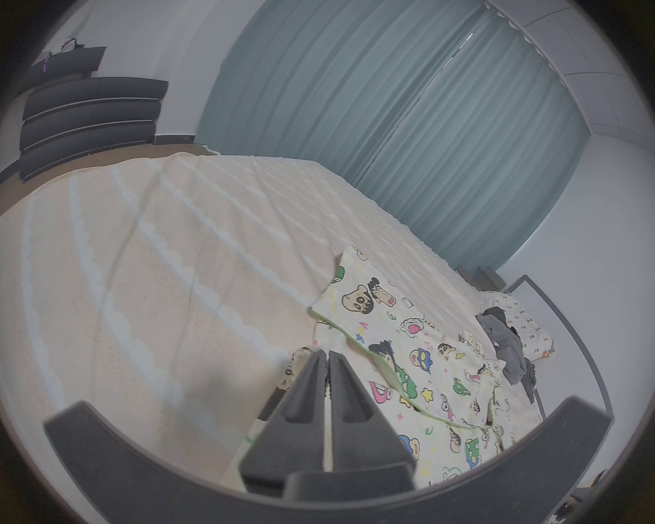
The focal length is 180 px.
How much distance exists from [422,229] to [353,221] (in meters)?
1.148

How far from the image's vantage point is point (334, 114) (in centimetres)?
110.7

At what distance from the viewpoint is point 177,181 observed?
22.7 cm

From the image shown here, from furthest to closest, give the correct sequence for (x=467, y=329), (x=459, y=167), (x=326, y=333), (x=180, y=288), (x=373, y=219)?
(x=459, y=167), (x=373, y=219), (x=467, y=329), (x=326, y=333), (x=180, y=288)

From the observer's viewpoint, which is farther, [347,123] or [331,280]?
[347,123]

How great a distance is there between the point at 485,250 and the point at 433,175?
0.952 m

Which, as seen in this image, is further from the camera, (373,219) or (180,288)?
(373,219)

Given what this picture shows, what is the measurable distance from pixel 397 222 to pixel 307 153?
2.948ft

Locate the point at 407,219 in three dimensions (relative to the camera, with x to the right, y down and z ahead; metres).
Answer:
(0.680, -0.357, 1.382)

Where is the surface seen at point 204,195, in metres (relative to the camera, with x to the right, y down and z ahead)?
(-0.197, -0.107, 0.242)

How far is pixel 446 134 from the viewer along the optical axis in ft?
3.234

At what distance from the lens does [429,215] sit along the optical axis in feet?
4.362

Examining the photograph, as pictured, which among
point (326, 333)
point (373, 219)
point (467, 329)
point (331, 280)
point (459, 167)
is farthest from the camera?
point (459, 167)

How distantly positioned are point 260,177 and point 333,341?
427 millimetres

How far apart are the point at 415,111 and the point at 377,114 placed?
0.280m

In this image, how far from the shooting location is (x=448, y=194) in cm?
121.1

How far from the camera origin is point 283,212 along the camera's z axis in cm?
34.2

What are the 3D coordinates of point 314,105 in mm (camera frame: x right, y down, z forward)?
(-92, -1209, 1095)

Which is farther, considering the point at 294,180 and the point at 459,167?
the point at 459,167

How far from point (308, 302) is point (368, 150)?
1.370 m

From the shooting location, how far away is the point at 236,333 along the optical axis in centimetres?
13.7

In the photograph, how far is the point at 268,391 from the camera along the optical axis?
11.6cm

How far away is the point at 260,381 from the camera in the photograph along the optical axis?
119 millimetres
